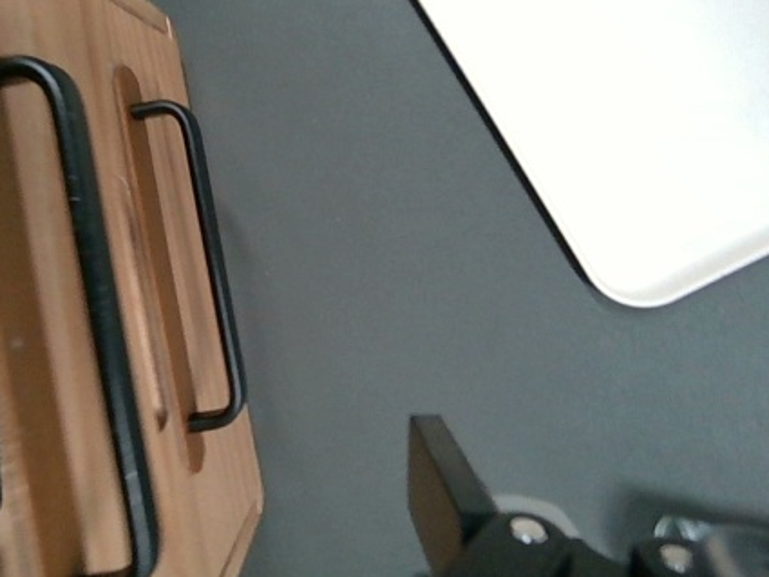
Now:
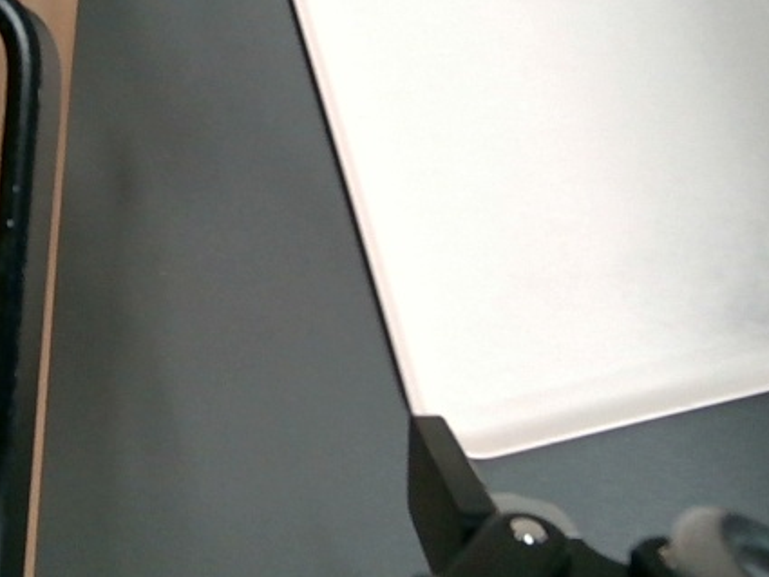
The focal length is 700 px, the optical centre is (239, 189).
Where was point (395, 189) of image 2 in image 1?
[522, 95]
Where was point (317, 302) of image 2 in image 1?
[479, 210]
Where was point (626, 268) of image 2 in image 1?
[752, 108]
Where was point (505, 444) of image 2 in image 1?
[678, 286]
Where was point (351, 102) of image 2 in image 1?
[464, 31]
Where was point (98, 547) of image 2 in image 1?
[344, 462]
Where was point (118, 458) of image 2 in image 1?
[341, 385]
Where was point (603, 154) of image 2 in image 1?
[704, 14]
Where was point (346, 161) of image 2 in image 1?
[473, 83]
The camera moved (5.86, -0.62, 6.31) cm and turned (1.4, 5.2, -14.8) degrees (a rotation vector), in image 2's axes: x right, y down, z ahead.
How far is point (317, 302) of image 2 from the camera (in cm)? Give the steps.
In image 1: (479, 210)
Lens distortion: small
Without the rotation = (479, 210) rotated by (-1.4, -5.2, 14.8) degrees = (396, 277)
Disparity in x = 396 − 317 = 79 px
Pixels from centre = 396 − 239 = 157 px
Depth = (focal length × move right − pixels from centre × move ahead) / disparity = (700 × 5.86 − 157 × 6.31) / 79 = (4102 − 990.67) / 79 = 3111.33 / 79 = 39.4 cm
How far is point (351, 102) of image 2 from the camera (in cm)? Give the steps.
In image 1: (464, 31)
Lens distortion: small
Without the rotation = (464, 31) rotated by (-1.4, -5.2, 14.8) degrees = (425, 105)
Disparity in x = 425 − 351 = 74 px
Pixels from centre = 425 − 239 = 186 px
Depth = (focal length × move right − pixels from centre × move ahead) / disparity = (700 × 5.86 − 186 × 6.31) / 74 = (4102 − 1173.66) / 74 = 2928.34 / 74 = 39.6 cm
